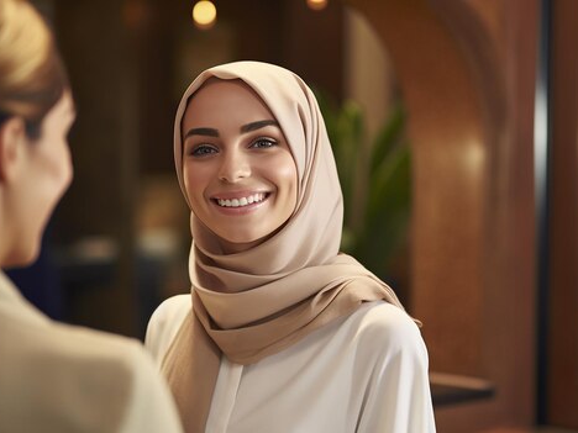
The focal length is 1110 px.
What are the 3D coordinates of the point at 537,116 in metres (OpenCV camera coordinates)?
(0.82, -0.33, 3.70)

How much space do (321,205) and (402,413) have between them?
13.7 inches

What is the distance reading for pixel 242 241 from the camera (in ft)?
5.30

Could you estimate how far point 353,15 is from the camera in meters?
6.32

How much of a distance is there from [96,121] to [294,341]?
187 inches

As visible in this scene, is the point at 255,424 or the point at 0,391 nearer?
the point at 0,391

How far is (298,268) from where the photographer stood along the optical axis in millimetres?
1681

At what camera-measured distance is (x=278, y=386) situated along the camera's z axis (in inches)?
63.6

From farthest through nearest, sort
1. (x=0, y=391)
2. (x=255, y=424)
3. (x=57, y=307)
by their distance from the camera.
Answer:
(x=57, y=307) → (x=255, y=424) → (x=0, y=391)

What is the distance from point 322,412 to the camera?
5.22 feet

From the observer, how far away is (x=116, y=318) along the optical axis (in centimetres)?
613

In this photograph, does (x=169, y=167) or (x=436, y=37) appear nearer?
(x=436, y=37)

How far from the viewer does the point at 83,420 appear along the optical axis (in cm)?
75

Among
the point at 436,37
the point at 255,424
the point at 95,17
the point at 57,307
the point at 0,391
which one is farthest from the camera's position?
the point at 95,17

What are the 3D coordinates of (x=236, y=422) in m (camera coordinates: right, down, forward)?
(-0.08, 0.30, 1.60)

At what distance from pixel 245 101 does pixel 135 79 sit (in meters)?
5.11

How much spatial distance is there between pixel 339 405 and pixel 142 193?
17.8ft

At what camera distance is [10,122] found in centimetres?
78

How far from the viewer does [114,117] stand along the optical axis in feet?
20.5

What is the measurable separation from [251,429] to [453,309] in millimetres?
2079

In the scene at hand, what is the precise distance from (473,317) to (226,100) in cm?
210

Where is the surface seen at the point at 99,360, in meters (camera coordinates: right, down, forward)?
(-0.13, 0.10, 0.76)

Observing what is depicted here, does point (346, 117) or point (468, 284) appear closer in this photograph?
point (468, 284)
